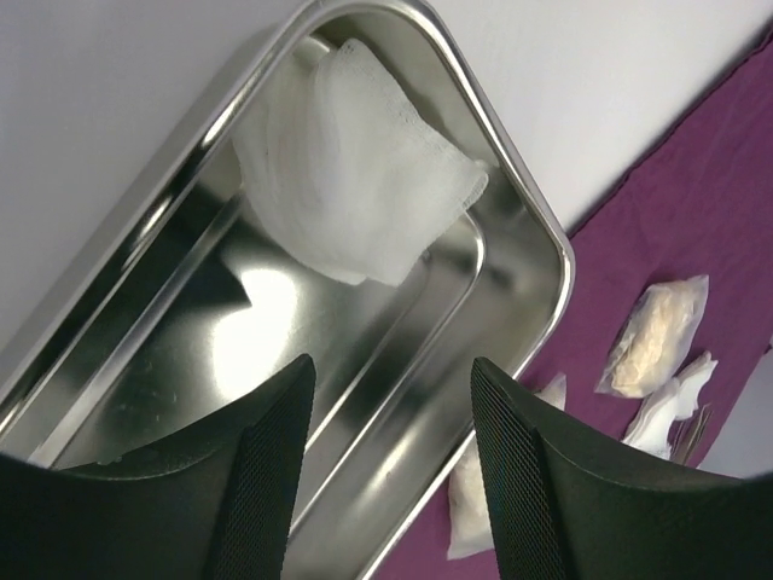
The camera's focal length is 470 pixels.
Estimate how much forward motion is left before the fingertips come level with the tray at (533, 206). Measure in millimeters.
57 mm forward.
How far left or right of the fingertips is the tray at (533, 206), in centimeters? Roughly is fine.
5 cm right, more or less.
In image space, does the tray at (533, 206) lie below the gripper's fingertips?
No.
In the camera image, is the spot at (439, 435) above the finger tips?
No.
